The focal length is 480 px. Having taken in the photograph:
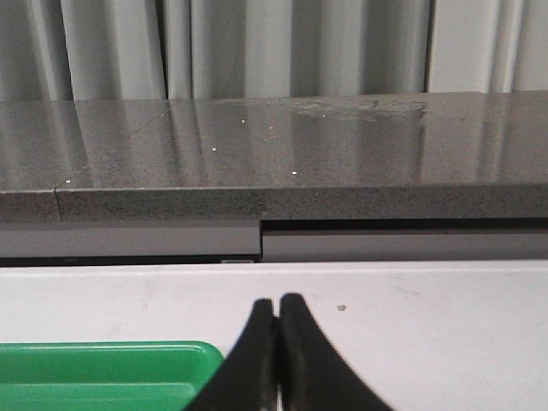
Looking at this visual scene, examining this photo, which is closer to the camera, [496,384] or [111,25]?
[496,384]

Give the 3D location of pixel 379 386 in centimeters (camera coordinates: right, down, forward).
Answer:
(8.3, 14.2, 37.9)

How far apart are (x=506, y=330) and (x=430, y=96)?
2.339ft

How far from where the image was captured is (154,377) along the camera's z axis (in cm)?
38.8

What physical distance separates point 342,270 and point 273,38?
0.70 m

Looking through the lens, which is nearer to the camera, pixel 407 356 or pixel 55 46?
pixel 407 356

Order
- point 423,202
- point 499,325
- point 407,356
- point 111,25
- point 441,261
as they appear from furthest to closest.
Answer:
point 111,25 → point 441,261 → point 423,202 → point 499,325 → point 407,356

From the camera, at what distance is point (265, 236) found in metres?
0.56

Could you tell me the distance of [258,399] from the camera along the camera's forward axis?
72mm

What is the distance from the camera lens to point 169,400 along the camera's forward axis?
372 millimetres

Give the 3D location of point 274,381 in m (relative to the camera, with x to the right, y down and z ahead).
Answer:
(0.000, 0.029, 0.080)

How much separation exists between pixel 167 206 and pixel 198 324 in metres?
0.14

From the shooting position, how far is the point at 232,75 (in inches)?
44.46

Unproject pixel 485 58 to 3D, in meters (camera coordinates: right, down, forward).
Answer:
(0.461, -0.320, 1.051)

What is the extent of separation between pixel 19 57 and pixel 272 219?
2.955ft

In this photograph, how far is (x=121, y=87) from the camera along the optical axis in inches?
44.17

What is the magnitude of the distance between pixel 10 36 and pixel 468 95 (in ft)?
3.38

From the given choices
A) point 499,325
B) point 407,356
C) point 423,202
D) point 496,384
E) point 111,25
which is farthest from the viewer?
point 111,25

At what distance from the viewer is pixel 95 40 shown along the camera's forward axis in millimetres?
1088

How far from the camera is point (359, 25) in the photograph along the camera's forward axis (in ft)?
3.43

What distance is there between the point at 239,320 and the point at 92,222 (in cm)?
22.3

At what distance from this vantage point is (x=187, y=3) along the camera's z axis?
1037mm
